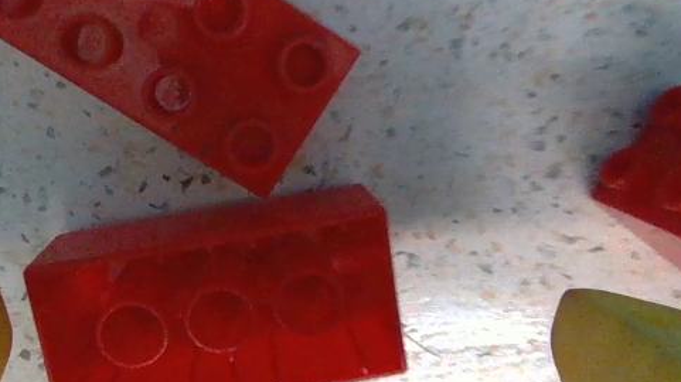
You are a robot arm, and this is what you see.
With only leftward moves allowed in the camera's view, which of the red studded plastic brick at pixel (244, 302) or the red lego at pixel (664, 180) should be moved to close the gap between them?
the red lego
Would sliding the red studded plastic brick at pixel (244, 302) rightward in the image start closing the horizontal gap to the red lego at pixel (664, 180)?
yes
